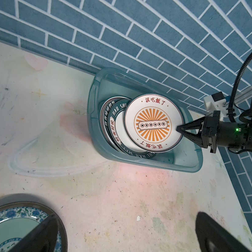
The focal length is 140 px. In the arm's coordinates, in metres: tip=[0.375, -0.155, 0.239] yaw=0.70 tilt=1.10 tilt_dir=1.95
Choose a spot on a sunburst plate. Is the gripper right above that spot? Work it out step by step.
Sunburst plate: pixel (152, 126)
Where the gripper would land: (62, 221)
Error right in the image ≈ 0.176 m
Error up in the image ≈ 0.214 m
Image right, in the arm's axes = (cos(yaw), sin(yaw)) = (cos(0.70), sin(0.70)) = (0.765, 0.644)
Image up, in the arm's axes = (-sin(yaw), cos(yaw)) = (-0.644, 0.765)
Move = error right * image right + error up * image up = 0.176 * (0.765, 0.644) + 0.214 * (-0.644, 0.765) = (-0.003, 0.277) m
Target = tip + move = (0.375, -0.155) + (-0.003, 0.277) = (0.372, 0.122) m
Distance to move = sqrt((-0.003)^2 + 0.277^2) = 0.277 m
Lined up (within 0.02 m)? 0.277 >= 0.02, so no
